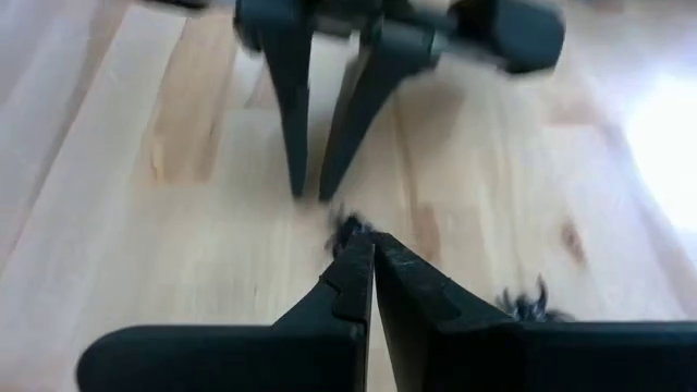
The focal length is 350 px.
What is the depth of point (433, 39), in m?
0.14
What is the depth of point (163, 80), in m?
0.21
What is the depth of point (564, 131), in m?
0.19
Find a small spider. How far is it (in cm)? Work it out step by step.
Location: (350, 224)
Endpoints: (326, 244), (359, 216)
Size in pixels = sqrt((359 - 326)^2 + (244 - 216)^2) = 43 px
Real size: about 2.0 cm
Distance from the camera = focal length * real size / size in pixels = 350 * 2.0 / 43 = 16.3 cm
